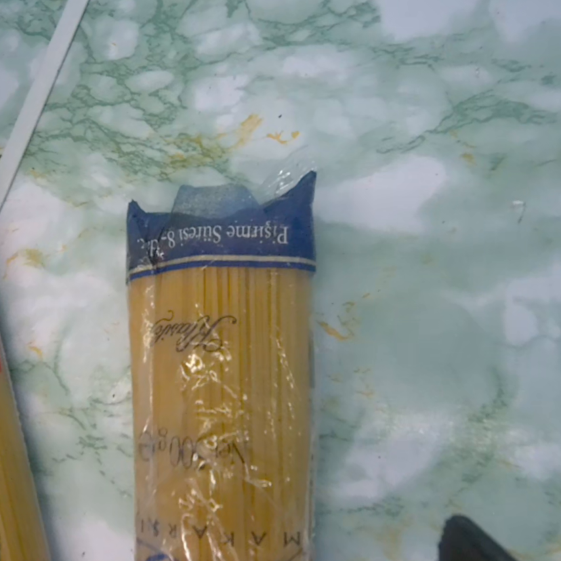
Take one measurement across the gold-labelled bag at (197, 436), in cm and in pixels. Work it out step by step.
True size ≈ 6.1 cm
Edge pixels: (134, 436), (312, 436)
Size in pixels = 312 - 134 = 178 px
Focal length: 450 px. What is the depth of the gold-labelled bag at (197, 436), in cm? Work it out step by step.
Distance from the camera = focal length * true size / size in pixels = 450 * 6.1 / 178 = 15.4 cm
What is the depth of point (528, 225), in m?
0.17
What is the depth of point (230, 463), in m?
0.14
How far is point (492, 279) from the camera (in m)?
0.17
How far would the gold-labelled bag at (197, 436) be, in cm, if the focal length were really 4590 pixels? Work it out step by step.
Distance from the camera = focal length * true size / size in pixels = 4590 * 6.1 / 178 = 157.3 cm
